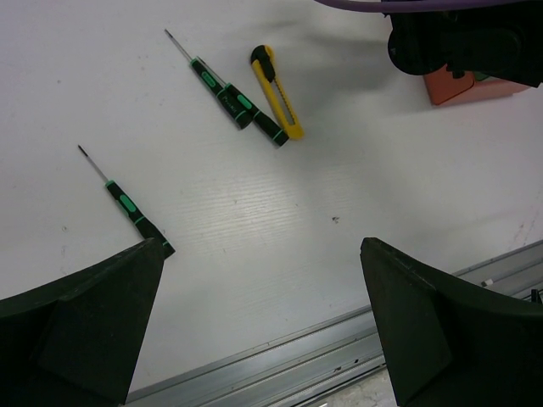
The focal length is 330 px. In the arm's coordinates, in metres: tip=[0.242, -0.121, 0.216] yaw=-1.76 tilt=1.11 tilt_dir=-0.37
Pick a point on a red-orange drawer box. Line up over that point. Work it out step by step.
Red-orange drawer box: pixel (458, 86)
Spot straight below the gripper: (201, 261)
Error right in the picture ≈ 0.333 m
Error up in the picture ≈ 0.236 m
Picture right, in the arm's axes = (cos(yaw), sin(yaw)) = (cos(-1.76), sin(-1.76)) = (-0.188, -0.982)
Picture up, in the arm's axes = (-sin(yaw), cos(yaw)) = (0.982, -0.188)
Move = error right × picture right + error up × picture up = 0.333 × (-0.188, -0.982) + 0.236 × (0.982, -0.188) = (0.169, -0.371) m
New position = tip + move = (0.242, -0.121) + (0.169, -0.371) = (0.411, -0.492) m
Distance to move = √(0.169² + (-0.371)²) = 0.408 m
Lined up before moving (within 0.02 m)? 0.408 ≥ 0.02, so no
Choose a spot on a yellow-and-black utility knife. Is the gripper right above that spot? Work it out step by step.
Yellow-and-black utility knife: pixel (276, 91)
Spot straight below the gripper: (201, 261)
Error right in the picture ≈ 0.085 m
Error up in the picture ≈ 0.211 m
Picture right, in the arm's axes = (cos(yaw), sin(yaw)) = (cos(-1.76), sin(-1.76)) = (-0.188, -0.982)
Picture up, in the arm's axes = (-sin(yaw), cos(yaw)) = (0.982, -0.188)
Move = error right × picture right + error up × picture up = 0.085 × (-0.188, -0.982) + 0.211 × (0.982, -0.188) = (0.191, -0.123) m
New position = tip + move = (0.242, -0.121) + (0.191, -0.123) = (0.433, -0.244) m
Distance to move = √(0.191² + (-0.123)²) = 0.227 m
Lined up (within 0.02 m)? 0.227 ≥ 0.02, so no
